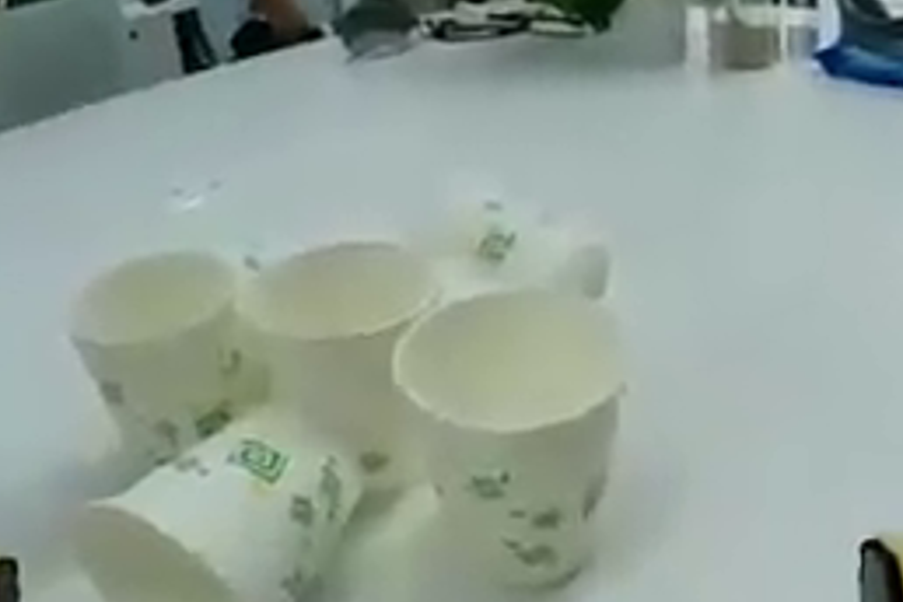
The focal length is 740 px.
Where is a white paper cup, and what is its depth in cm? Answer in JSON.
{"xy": [509, 376], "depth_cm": 23.0}
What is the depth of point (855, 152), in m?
0.542
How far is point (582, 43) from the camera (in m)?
1.015
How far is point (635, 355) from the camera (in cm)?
33.9
